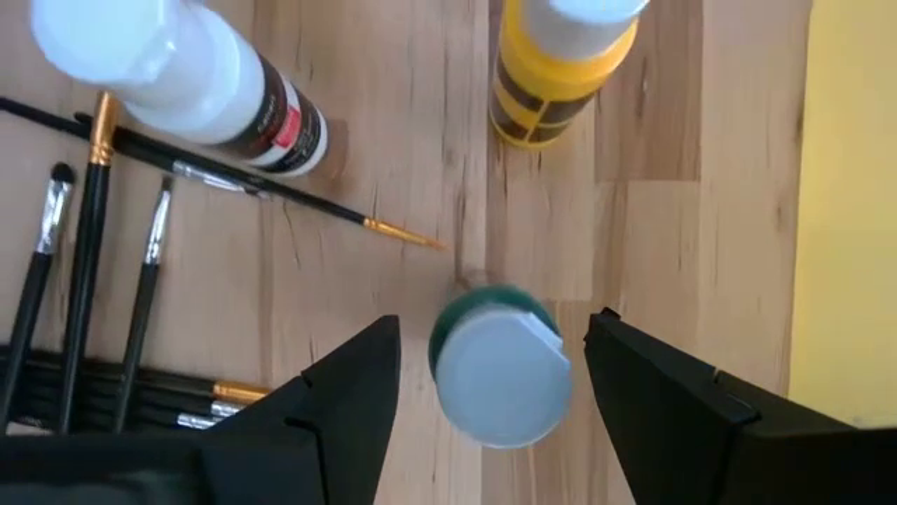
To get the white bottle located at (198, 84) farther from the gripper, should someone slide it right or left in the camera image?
left

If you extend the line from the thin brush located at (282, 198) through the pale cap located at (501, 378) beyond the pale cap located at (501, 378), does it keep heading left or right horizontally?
right

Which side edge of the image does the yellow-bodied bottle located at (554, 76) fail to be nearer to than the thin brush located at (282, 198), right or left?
left

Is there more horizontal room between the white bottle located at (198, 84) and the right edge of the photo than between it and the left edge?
yes

